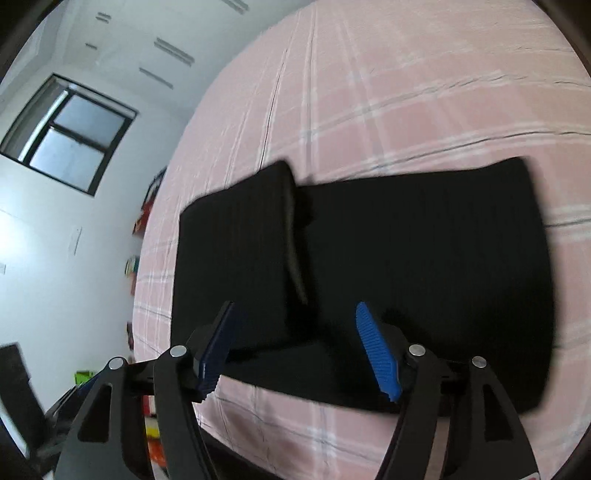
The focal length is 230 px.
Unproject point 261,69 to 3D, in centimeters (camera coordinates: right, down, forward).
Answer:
(-10.7, -55.0, 54.2)

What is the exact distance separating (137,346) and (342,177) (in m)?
0.723

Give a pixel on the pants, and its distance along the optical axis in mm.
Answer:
[406,259], 157 mm

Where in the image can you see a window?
(69, 133)

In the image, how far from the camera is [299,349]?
7.43 inches

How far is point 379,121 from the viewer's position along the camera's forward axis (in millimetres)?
216

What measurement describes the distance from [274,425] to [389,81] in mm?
440

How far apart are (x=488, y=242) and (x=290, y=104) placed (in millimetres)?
367

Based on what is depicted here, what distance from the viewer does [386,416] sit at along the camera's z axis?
13.5 cm

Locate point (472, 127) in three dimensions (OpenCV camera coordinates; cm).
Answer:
(16.6, -11.4, 14.4)

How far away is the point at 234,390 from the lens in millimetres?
245

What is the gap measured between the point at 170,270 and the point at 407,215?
0.483 metres

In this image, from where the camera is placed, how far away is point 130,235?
70.10 inches

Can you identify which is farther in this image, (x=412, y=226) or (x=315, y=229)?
(x=315, y=229)

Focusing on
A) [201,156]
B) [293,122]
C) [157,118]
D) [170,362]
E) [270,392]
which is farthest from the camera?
[157,118]

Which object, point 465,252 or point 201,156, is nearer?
point 465,252

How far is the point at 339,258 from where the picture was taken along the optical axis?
19.4 cm

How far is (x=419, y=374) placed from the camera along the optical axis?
0.059 meters

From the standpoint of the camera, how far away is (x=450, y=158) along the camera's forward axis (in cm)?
15.7
